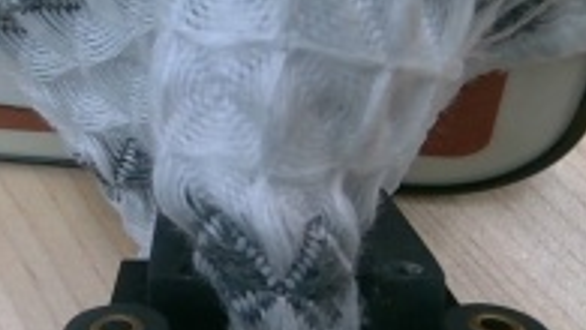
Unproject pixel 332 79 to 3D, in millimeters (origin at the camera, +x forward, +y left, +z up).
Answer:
(65, -4, 8)

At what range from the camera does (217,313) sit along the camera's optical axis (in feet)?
0.25

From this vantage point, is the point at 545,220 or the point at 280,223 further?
the point at 545,220

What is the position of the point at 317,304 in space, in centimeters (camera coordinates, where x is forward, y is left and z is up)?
(7.1, -0.2, -1.5)

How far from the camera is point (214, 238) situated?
0.07 metres

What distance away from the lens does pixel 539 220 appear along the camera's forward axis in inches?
5.27

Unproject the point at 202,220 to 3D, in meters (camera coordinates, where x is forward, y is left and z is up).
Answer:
(0.070, 0.010, -0.006)

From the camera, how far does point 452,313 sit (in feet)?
0.25

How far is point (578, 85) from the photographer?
96 mm

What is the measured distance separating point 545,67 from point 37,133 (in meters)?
0.10

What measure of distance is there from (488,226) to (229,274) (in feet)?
0.26

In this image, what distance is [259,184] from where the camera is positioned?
0.223 feet

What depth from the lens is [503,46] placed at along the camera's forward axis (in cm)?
8.0

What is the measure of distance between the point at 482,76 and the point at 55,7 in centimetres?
6.3

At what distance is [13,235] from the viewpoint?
0.504ft

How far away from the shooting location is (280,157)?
0.07 meters

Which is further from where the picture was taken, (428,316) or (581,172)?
(581,172)

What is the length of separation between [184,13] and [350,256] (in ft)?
0.10

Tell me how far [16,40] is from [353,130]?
0.04 meters

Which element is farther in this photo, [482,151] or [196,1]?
[482,151]

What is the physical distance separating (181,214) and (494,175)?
78 mm
